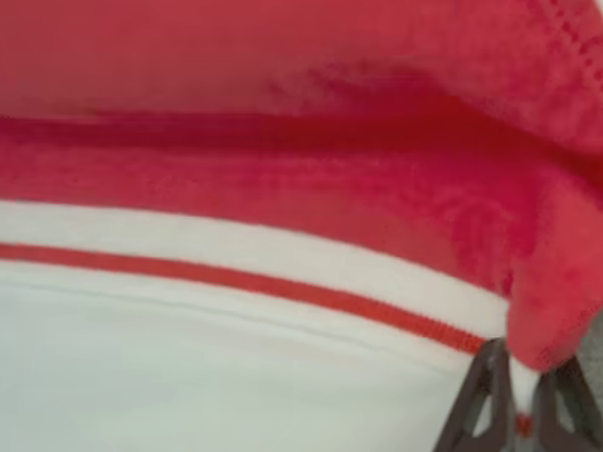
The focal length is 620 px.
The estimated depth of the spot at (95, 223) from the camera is fourteen centimetres.
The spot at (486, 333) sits ten centimetres from the camera.
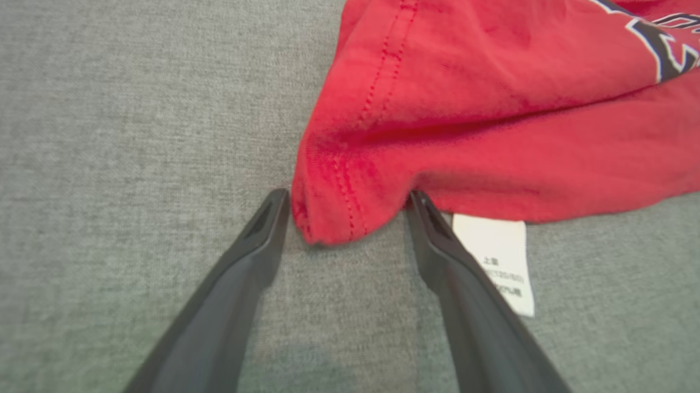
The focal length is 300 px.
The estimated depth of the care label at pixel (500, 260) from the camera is ten centimetres.
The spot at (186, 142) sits nine centimetres from the camera.
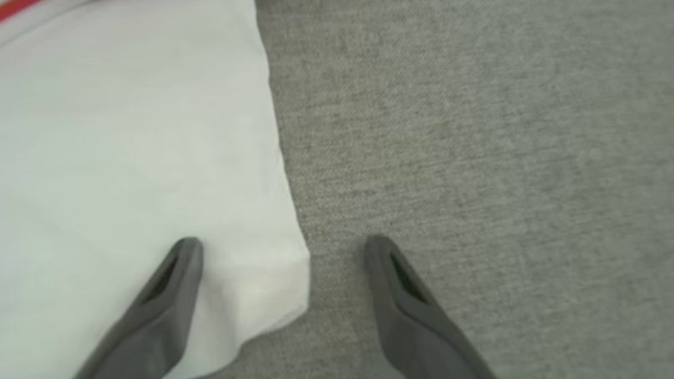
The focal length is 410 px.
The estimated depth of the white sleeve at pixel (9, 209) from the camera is eight centimetres.
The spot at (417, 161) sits eleven centimetres from the camera.
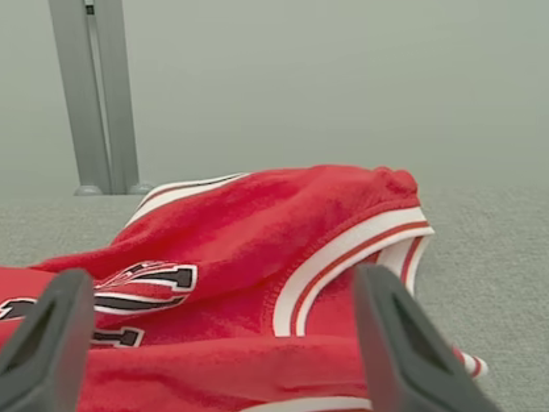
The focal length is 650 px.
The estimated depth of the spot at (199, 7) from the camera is seventy centimetres.
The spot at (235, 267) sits thirty-one centimetres from the camera.
